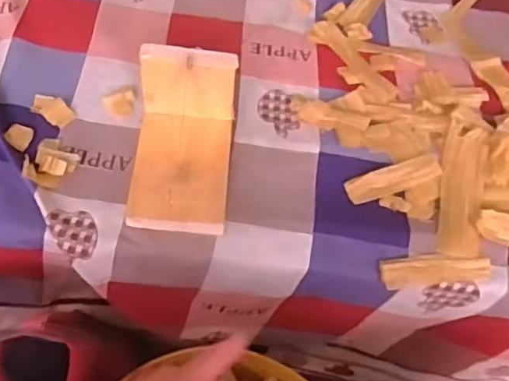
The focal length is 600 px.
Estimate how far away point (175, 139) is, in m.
0.424
